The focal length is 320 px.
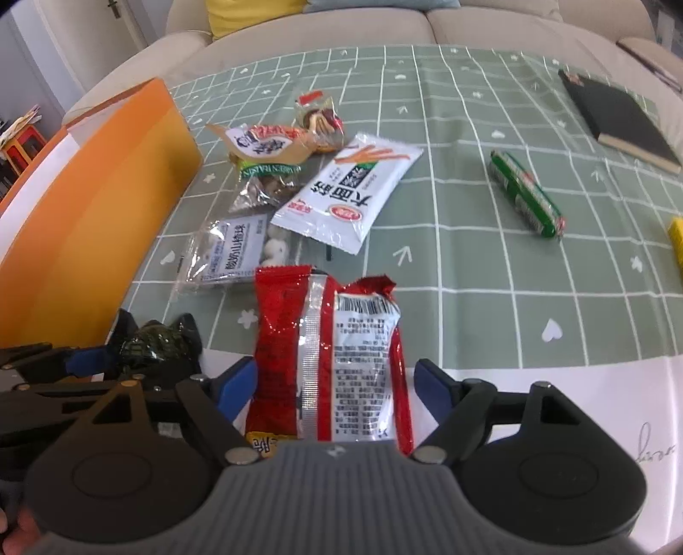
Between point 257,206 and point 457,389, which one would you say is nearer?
point 457,389

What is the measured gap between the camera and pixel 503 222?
0.672 feet

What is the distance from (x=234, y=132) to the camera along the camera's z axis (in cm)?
21.9

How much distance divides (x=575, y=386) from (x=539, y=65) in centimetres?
49.6

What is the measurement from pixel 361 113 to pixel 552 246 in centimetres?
23.6

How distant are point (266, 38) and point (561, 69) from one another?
63.4cm

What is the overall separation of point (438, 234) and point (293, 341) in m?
0.128

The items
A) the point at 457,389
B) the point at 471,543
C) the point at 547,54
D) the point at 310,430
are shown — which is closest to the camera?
the point at 471,543

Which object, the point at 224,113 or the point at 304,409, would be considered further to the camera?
the point at 224,113

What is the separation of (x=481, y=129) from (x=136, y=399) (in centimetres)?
33.1

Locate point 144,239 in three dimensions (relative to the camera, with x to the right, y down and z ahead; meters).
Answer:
(-0.176, -0.044, 0.252)

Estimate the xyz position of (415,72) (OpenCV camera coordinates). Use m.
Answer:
(0.106, -0.292, 0.355)

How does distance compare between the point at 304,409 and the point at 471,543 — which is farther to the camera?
the point at 304,409

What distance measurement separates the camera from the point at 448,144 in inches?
10.10

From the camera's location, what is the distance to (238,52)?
0.552 meters

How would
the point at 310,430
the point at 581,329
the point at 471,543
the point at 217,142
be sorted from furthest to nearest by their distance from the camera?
1. the point at 217,142
2. the point at 581,329
3. the point at 310,430
4. the point at 471,543

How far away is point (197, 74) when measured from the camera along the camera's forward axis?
0.538 metres

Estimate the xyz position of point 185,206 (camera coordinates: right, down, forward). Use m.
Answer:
(-0.148, -0.079, 0.280)

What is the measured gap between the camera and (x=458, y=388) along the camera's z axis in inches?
3.67

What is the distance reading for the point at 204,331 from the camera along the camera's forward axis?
8.01 inches

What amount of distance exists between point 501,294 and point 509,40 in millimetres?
571

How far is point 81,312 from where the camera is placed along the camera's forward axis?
0.190m

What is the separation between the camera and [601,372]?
0.139m
